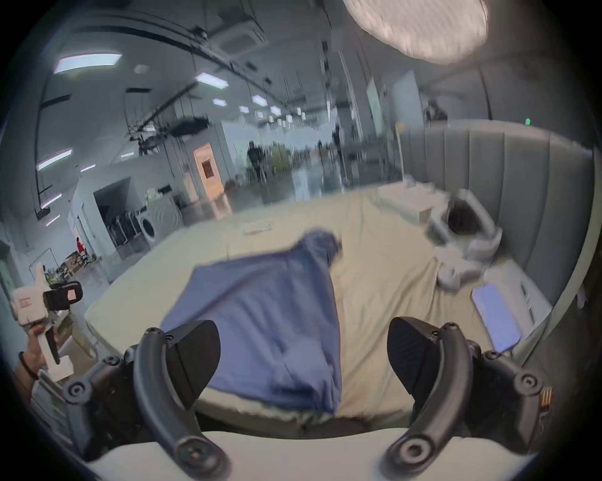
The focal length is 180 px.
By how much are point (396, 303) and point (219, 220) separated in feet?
4.13

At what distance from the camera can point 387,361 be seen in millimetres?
232

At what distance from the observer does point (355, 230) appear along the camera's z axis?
25.48 inches

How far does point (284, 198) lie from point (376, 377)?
144.14 inches

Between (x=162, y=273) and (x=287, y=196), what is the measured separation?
3229mm

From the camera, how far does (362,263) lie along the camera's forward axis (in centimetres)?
47.5

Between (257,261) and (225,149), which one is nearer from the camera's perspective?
(257,261)

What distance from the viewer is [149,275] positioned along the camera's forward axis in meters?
0.72

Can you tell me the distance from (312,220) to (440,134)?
0.70 meters

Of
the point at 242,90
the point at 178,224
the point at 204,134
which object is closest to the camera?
the point at 178,224

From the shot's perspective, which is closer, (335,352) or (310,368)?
(310,368)

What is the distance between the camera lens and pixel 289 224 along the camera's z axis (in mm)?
847

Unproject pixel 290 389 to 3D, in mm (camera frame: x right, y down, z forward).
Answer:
(-15, 220, 205)

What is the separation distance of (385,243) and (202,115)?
27.190 feet

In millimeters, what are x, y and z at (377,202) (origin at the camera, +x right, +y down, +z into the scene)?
(382, -192, 832)

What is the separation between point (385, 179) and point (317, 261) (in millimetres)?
3356

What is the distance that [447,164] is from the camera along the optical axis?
52.4 centimetres

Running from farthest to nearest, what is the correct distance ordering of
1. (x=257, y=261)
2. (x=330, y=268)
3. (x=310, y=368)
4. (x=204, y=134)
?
(x=204, y=134)
(x=257, y=261)
(x=330, y=268)
(x=310, y=368)

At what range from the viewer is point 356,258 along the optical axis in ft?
1.65

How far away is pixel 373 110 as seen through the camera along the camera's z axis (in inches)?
131.80

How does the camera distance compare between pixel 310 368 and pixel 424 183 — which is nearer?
pixel 310 368

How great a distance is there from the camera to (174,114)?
4.92m

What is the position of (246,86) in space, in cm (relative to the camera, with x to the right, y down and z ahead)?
(-214.7, -605.7, 508.7)
